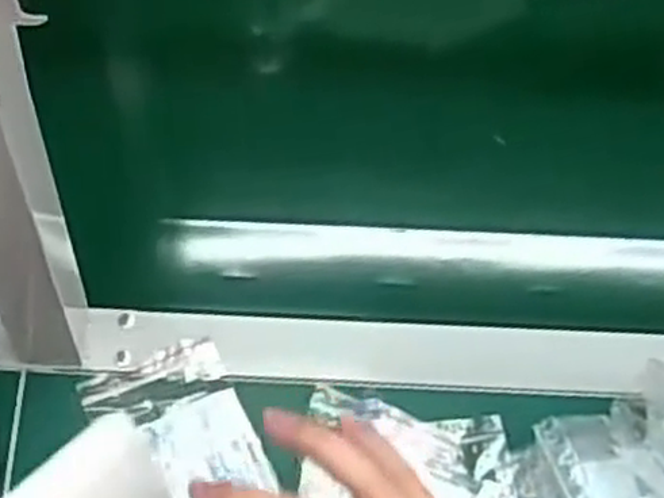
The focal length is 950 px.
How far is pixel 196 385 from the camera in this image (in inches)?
23.24

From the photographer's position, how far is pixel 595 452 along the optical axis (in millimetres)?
557

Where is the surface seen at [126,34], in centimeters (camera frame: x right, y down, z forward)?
(-20.1, -21.0, 89.8)

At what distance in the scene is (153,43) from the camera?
3.004 ft

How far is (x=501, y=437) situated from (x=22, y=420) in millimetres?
285

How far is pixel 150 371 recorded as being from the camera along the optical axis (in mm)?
589

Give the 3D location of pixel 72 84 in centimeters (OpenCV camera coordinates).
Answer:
(-26.1, -16.4, 91.8)

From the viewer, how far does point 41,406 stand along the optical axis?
57.1 centimetres

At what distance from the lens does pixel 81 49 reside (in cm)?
89.1

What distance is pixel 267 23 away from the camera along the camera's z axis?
880 mm

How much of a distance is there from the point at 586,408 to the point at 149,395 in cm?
27.1

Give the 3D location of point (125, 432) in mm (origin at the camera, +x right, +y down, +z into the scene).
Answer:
(-75, 66, 344)

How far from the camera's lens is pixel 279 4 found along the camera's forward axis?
86.7 cm

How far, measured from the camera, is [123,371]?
23.12 inches
